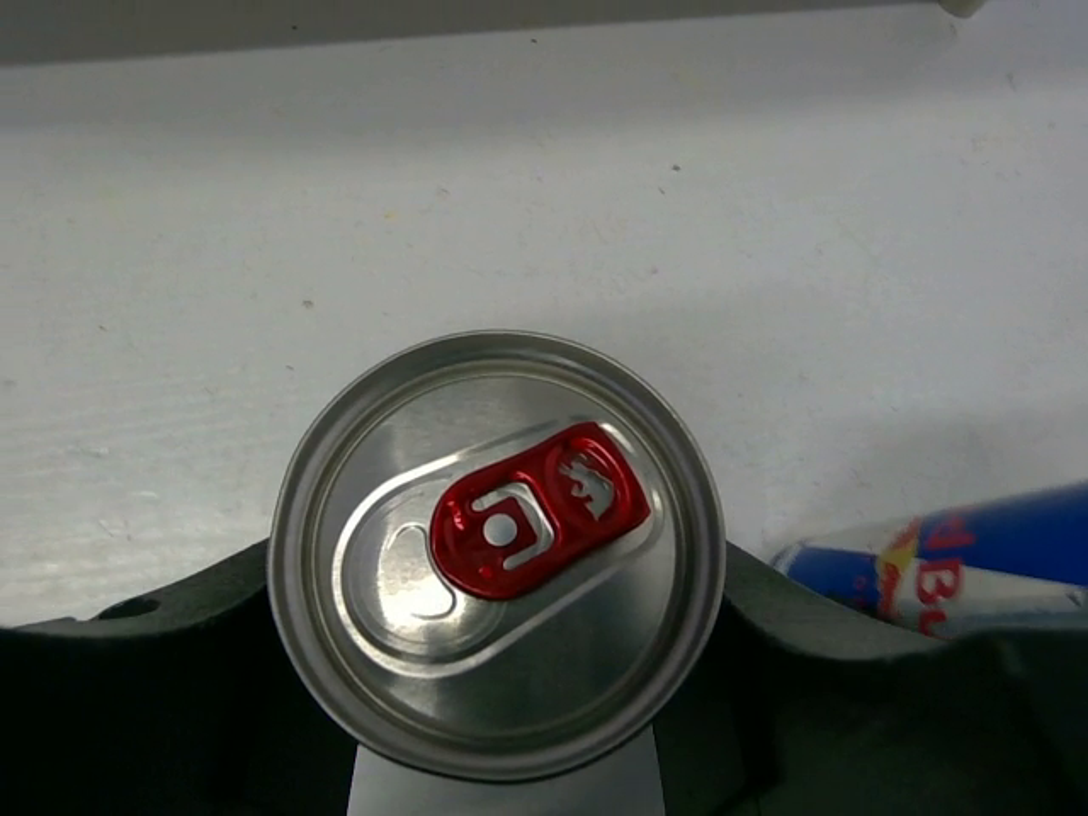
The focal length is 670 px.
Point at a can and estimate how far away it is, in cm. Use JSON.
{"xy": [497, 553], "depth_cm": 7.5}
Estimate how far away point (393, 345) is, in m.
0.216
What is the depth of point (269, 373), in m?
0.205
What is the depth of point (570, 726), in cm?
7.2
